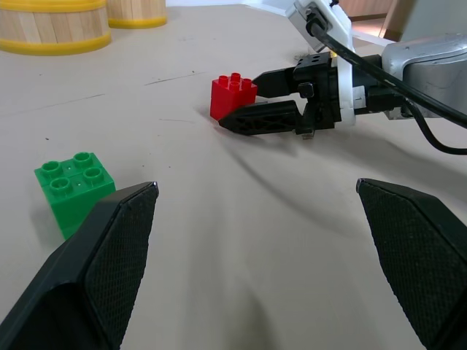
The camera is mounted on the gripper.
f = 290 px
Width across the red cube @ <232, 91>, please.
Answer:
1.7 in wide.
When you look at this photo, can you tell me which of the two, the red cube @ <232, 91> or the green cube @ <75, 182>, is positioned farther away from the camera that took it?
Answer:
Looks like the red cube.
